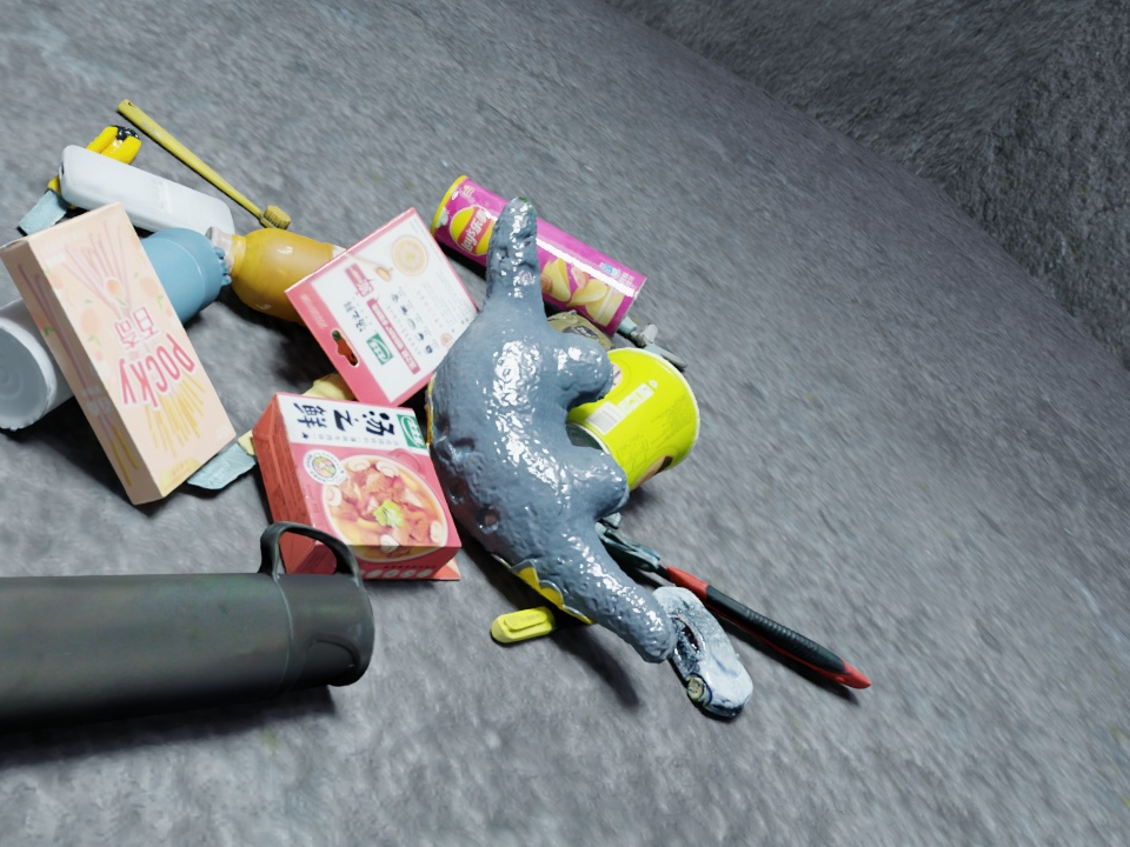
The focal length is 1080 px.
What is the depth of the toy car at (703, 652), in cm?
76.3
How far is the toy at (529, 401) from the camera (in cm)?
75.3
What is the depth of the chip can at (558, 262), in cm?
107.2
